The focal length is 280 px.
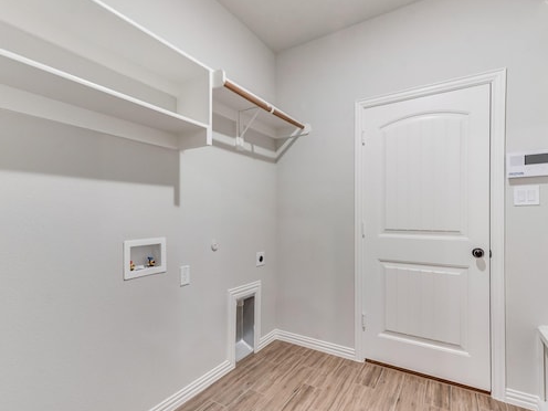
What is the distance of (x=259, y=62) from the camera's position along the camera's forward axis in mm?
2490

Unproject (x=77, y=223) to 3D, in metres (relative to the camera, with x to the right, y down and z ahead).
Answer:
(-0.89, 0.08, 1.26)

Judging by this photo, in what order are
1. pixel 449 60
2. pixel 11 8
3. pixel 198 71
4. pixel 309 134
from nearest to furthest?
1. pixel 11 8
2. pixel 198 71
3. pixel 449 60
4. pixel 309 134

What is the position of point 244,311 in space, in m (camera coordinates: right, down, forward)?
(-0.25, 0.91, 2.36)

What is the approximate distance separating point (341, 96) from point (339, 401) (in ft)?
7.37

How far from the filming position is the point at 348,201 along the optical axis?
2.30 m

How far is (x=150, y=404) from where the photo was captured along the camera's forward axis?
1.54 metres

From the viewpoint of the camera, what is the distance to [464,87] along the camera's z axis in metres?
1.90

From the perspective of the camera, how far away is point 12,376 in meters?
1.06

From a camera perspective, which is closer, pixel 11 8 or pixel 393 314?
pixel 11 8

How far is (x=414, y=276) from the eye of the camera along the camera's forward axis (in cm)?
203

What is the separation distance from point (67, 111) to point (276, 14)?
1710mm

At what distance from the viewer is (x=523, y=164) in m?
1.69

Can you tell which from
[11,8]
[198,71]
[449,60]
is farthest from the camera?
[449,60]

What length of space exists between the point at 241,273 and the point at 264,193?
0.73 m

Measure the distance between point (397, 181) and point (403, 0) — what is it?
1.30 metres

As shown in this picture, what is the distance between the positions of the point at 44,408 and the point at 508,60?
3.06 metres

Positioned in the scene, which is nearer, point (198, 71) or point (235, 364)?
point (198, 71)

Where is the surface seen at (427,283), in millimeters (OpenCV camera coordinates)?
(1101, 564, 1989)

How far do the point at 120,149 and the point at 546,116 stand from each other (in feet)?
7.93

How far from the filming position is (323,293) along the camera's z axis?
2403 mm

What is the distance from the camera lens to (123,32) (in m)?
1.24

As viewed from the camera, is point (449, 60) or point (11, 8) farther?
point (449, 60)
